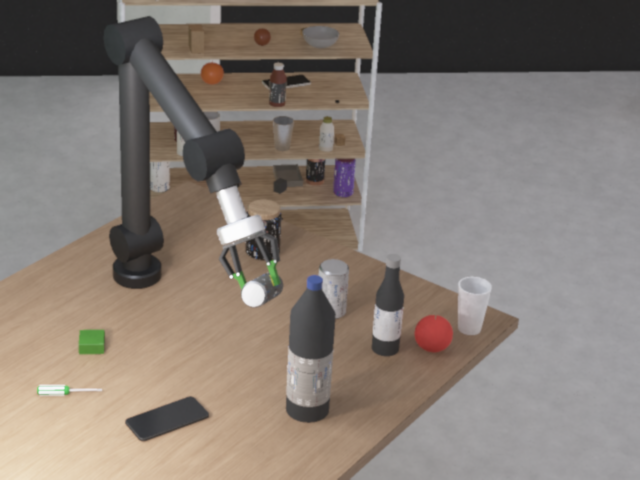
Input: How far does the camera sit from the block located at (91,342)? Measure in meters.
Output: 2.8 meters.
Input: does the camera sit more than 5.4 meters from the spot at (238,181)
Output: No.
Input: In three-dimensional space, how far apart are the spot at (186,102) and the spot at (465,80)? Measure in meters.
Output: 3.5 meters.
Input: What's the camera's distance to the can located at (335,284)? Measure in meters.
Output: 2.9 meters.
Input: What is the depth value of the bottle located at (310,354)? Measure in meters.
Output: 2.6 meters.
